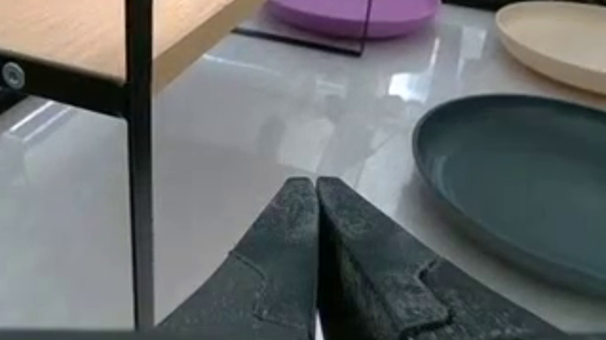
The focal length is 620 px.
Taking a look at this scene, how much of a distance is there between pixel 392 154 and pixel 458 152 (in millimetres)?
44

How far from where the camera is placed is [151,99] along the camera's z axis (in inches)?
6.20

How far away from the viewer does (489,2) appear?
27.78 inches

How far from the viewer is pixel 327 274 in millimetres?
89

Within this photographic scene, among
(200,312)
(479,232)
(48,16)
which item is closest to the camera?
(200,312)

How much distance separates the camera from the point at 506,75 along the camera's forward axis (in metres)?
0.558

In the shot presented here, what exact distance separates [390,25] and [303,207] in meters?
0.513

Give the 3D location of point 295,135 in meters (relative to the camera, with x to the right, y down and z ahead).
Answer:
(-0.006, -0.025, 0.435)

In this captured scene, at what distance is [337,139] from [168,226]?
148mm

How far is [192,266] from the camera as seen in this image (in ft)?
1.032

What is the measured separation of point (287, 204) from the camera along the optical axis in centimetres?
9.6

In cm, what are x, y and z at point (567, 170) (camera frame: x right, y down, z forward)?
(17.5, -0.1, 42.5)

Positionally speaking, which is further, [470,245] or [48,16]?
[470,245]

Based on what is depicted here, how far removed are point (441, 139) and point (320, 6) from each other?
0.913 feet

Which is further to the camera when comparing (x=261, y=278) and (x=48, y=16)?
(x=48, y=16)

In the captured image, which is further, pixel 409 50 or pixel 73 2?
pixel 409 50

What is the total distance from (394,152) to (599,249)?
0.446ft

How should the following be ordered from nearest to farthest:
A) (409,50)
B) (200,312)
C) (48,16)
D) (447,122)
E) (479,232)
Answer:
1. (200,312)
2. (48,16)
3. (479,232)
4. (447,122)
5. (409,50)

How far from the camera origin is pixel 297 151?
16.44 inches

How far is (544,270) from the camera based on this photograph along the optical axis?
0.320 meters

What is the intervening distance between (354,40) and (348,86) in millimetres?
97

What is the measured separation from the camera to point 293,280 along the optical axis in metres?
0.070

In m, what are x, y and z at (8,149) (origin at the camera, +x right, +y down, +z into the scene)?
(-0.189, -0.013, 0.382)
